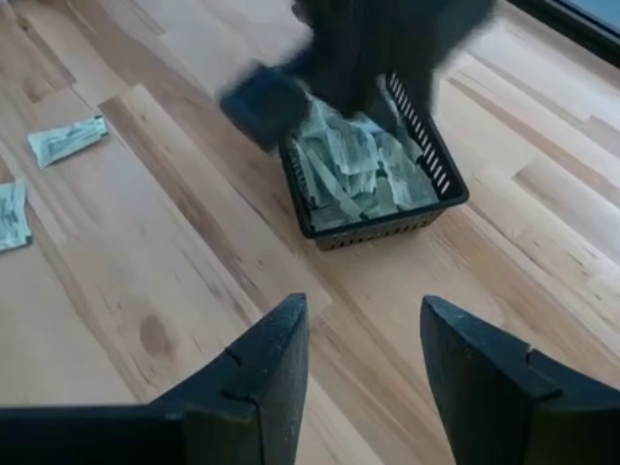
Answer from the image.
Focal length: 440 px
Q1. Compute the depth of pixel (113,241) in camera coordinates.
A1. approximately 0.335 metres

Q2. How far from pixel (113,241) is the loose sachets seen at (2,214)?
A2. approximately 0.094 metres

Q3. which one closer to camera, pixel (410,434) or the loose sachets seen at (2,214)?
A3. pixel (410,434)

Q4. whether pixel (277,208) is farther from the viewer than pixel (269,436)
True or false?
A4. true

